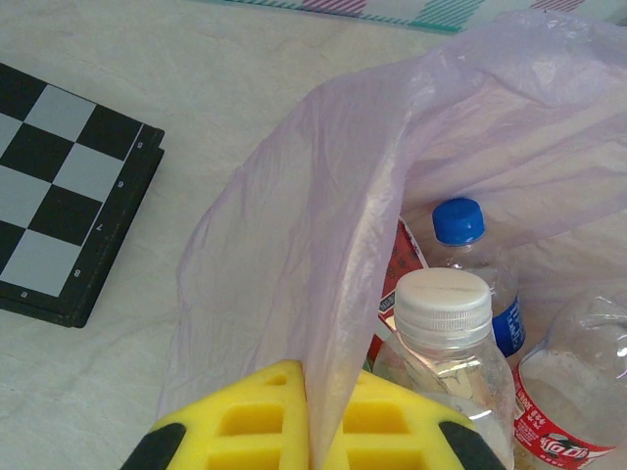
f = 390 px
1. distance camera the blue-capped bottle
Close to 253 millimetres.
2. Which one is closer to the lens, the white cap or the black-and-white checkerboard, in this image?
The white cap, by the look of it.
3. 20 millimetres of clearance, enough for the white cap? Return a boolean.
false
4. Compute the depth of the lilac bag in camera coordinates.
229 millimetres, roughly.
